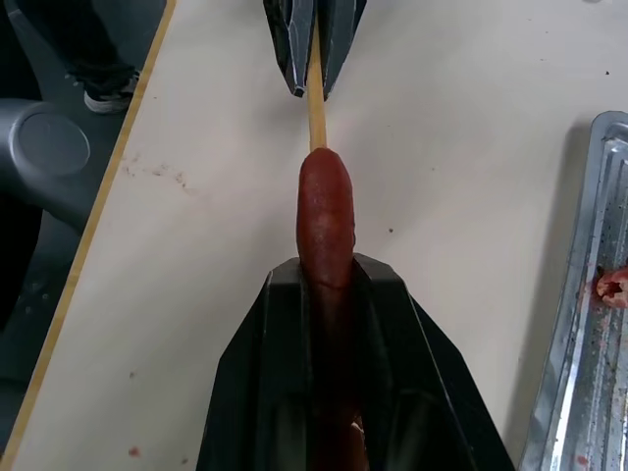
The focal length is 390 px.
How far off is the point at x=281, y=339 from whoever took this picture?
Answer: Approx. 6.4 centimeters.
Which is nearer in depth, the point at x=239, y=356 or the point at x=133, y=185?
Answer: The point at x=239, y=356.
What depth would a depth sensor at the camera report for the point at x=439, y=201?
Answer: Approx. 19.3 centimeters.
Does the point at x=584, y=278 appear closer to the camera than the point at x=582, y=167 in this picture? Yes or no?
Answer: Yes.
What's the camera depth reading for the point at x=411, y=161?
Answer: Approx. 20.0 centimeters.
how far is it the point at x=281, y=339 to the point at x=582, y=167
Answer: Approx. 20.6 centimeters.
